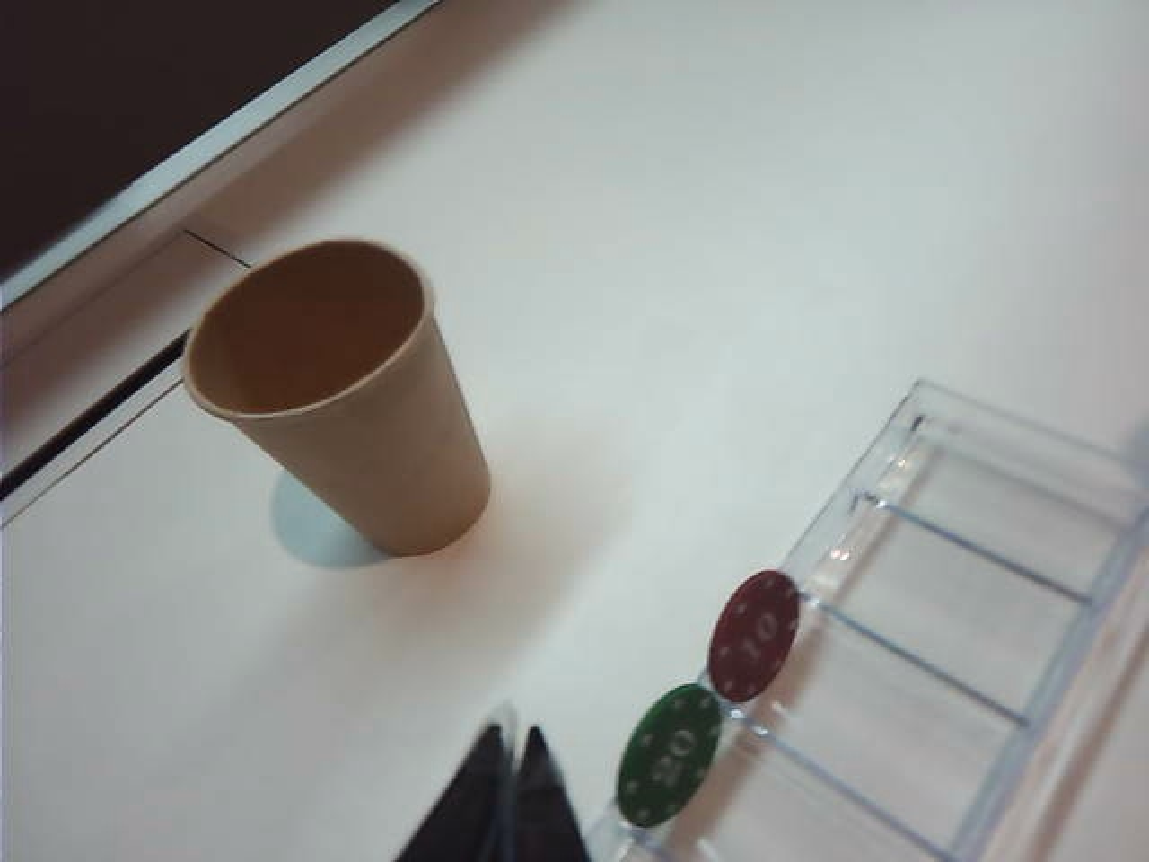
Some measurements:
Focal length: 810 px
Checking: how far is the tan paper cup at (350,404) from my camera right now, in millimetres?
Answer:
The camera is 219 mm from the tan paper cup at (350,404).
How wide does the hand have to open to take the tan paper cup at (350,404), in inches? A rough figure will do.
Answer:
3 in or so.
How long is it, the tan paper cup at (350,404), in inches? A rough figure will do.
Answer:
It comes to about 4 in.
